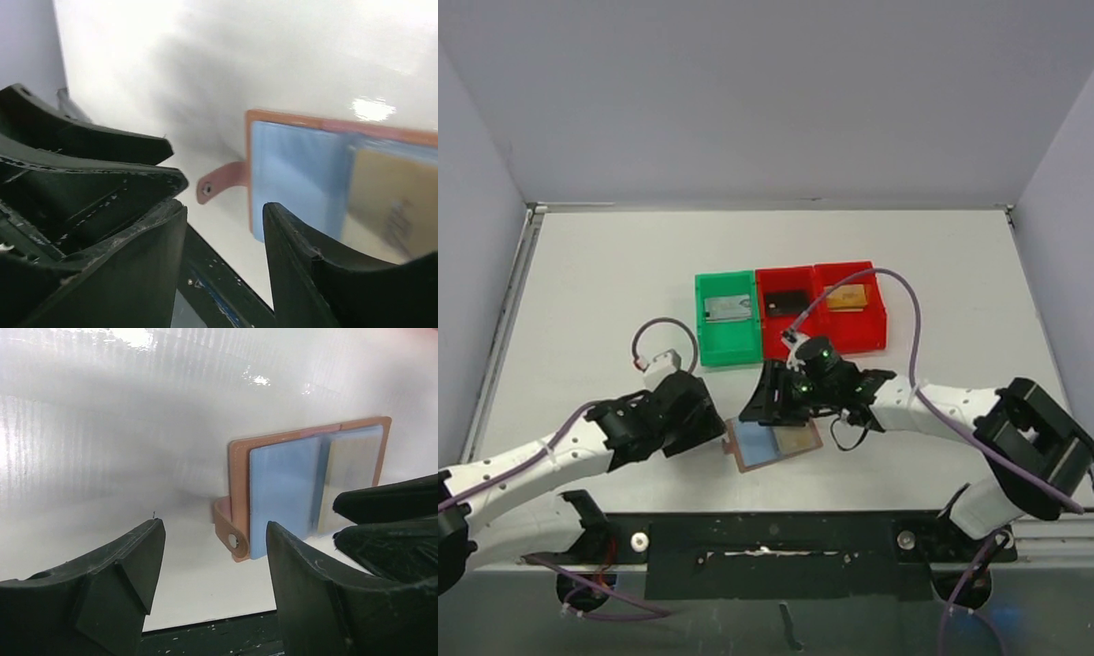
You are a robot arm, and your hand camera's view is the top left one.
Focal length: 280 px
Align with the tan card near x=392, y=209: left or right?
right
